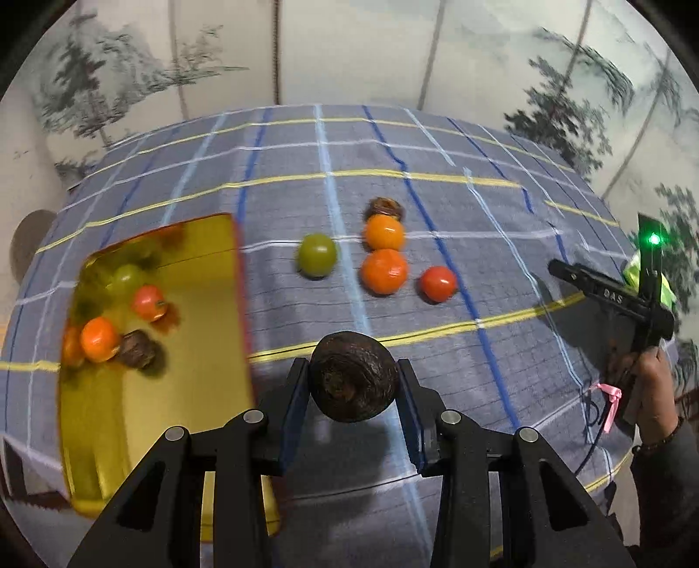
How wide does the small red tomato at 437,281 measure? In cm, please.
3.0cm
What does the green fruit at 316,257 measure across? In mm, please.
32mm
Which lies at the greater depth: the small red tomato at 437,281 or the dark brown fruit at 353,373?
the small red tomato
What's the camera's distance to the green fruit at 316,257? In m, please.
0.212m
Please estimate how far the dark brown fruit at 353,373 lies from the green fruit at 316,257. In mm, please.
131mm
